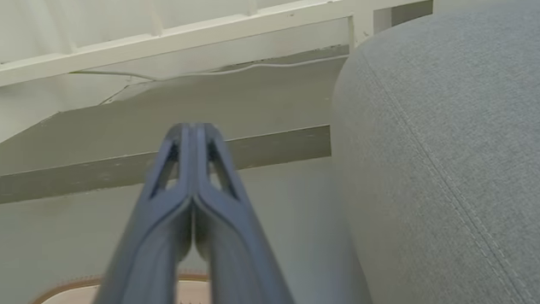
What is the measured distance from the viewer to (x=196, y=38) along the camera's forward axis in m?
0.795

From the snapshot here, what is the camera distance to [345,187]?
49.9 centimetres

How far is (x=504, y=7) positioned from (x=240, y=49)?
2.146 ft

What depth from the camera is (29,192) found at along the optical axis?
32.50 inches

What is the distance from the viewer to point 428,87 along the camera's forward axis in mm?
385

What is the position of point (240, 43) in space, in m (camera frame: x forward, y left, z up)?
(1.018, 0.069, 0.267)

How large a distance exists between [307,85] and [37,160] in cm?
60.0

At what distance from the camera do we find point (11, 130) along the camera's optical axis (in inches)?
36.19

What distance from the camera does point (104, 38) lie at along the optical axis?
100.4 cm

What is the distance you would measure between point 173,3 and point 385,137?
0.763 metres

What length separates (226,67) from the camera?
3.431 ft

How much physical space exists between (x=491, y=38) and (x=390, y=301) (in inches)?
9.53

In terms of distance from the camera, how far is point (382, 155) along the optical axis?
390 millimetres

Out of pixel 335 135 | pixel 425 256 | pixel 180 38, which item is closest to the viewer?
pixel 425 256

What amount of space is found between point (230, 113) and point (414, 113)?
1.747ft

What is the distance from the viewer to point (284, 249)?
26.39 inches

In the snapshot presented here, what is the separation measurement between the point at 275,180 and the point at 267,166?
0.141 feet

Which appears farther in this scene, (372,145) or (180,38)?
(180,38)

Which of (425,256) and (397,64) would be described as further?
(397,64)

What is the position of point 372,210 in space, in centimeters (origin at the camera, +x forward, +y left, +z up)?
(40.4, -8.8, -5.0)

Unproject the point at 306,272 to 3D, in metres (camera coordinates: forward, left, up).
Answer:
(0.639, -0.048, -0.170)

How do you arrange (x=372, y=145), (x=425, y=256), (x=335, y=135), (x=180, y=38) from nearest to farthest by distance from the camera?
(x=425, y=256)
(x=372, y=145)
(x=335, y=135)
(x=180, y=38)

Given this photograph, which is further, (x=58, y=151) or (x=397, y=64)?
(x=58, y=151)
